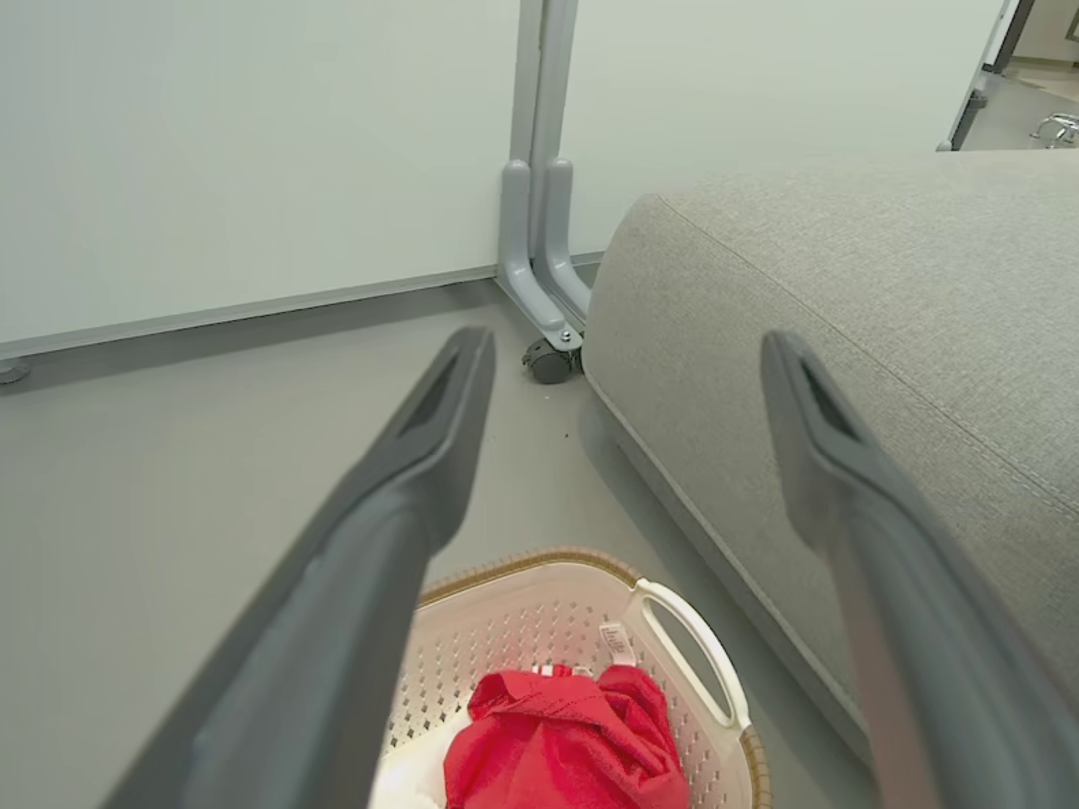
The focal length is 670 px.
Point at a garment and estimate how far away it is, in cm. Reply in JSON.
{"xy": [561, 755], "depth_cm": 41.5}
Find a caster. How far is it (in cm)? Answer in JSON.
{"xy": [549, 364], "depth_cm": 85.8}
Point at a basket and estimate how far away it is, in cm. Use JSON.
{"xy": [514, 616], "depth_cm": 48.6}
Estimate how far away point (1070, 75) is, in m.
3.963
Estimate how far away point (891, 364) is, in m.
0.434
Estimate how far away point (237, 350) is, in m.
0.840
